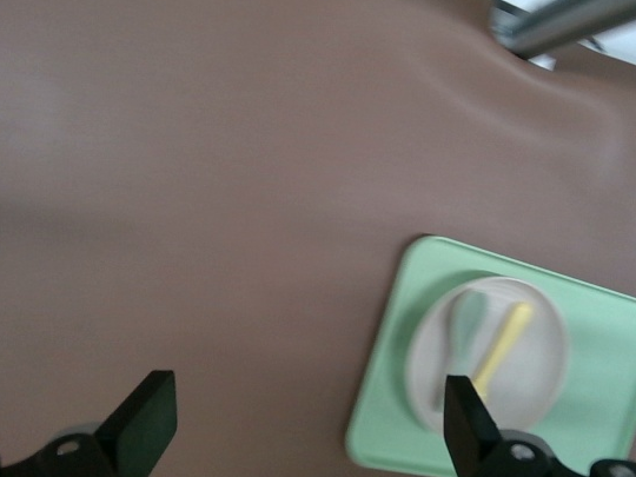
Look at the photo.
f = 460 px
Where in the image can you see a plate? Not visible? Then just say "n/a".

(541, 352)

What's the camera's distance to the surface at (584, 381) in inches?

It's roughly 21.8 in from the lens.

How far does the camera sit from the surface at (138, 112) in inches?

Depth: 16.5 in.

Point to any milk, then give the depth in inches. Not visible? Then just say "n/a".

n/a

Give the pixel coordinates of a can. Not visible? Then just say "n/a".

n/a

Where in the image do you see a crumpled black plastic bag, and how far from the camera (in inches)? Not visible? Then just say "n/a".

n/a

